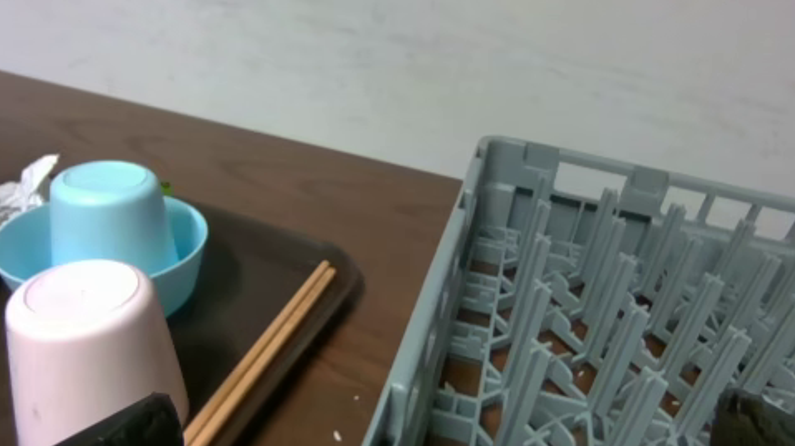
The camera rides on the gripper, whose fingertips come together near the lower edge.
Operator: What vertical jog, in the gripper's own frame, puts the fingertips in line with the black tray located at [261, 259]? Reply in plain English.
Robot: The up/down move of the end effector in its own frame that lines it up with the black tray located at [261, 259] is 114 mm down.
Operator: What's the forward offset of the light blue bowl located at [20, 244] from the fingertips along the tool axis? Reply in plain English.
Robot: In the gripper's forward direction, the gap from the tips to the light blue bowl located at [20, 244] measures 214 mm.
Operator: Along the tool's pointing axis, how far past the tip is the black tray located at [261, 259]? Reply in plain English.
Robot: The black tray lies ahead of the gripper tips, along the gripper axis, by 301 mm.
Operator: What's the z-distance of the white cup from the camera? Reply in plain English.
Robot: The estimated depth of the white cup from the camera is 214 mm.
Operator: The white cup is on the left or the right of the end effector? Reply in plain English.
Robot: The lateral correction needed for the white cup is to the left.
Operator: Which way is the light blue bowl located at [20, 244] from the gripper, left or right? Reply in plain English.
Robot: Relative to the end effector, the light blue bowl located at [20, 244] falls on the left.
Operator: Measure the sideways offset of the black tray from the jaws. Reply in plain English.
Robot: The arm's lateral step to align the jaws with the black tray is 136 mm to the left.
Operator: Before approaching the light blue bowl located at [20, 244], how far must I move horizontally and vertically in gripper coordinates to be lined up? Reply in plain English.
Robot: The alignment correction needed for the light blue bowl located at [20, 244] in the gripper frame is 248 mm to the left and 61 mm down.
